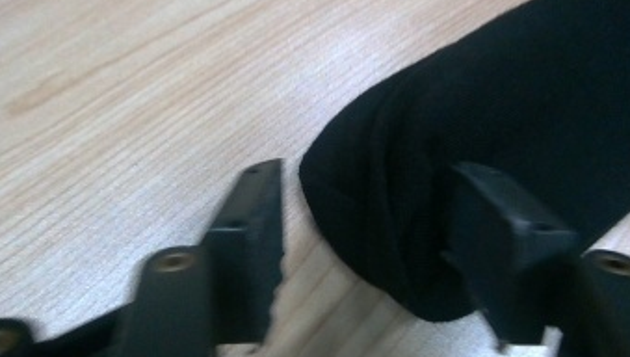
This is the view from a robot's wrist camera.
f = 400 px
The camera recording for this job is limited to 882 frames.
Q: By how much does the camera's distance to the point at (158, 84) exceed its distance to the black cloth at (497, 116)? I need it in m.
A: 0.024 m
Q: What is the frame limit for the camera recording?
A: 882 frames
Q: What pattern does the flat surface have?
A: Streaky wood grain
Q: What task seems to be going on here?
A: The gripper seems to be about to grasp or handle the dark fabric.
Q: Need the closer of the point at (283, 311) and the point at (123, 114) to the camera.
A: the point at (283, 311)
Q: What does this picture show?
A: A dark piece of fabric lies on a light wood-grain surface, with the black fingers of a gripper in the foreground.
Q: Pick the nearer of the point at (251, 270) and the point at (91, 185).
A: the point at (251, 270)
